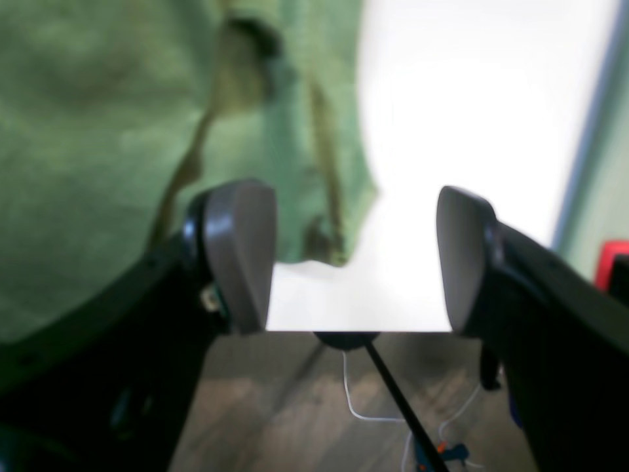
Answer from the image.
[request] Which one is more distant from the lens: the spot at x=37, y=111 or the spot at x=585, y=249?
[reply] spot at x=585, y=249
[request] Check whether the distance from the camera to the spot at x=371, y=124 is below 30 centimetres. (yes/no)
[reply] yes
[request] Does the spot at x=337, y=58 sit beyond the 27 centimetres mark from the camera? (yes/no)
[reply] no
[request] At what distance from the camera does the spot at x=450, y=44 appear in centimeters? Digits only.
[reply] 14.8
